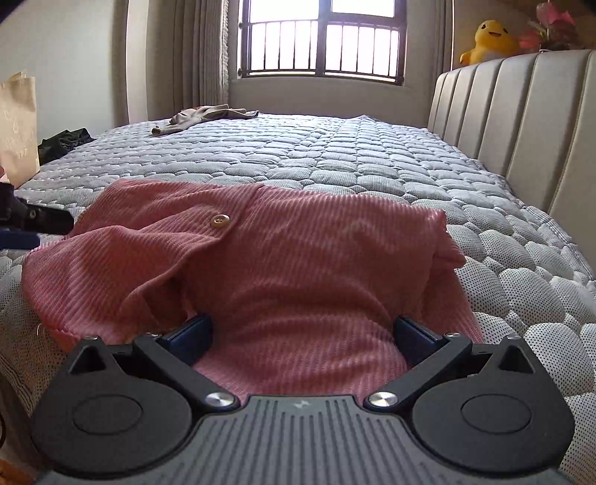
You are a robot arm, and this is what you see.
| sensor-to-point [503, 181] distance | 446 millimetres. |
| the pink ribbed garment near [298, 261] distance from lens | 148 millimetres. |
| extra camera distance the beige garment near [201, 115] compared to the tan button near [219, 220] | 935 millimetres. |
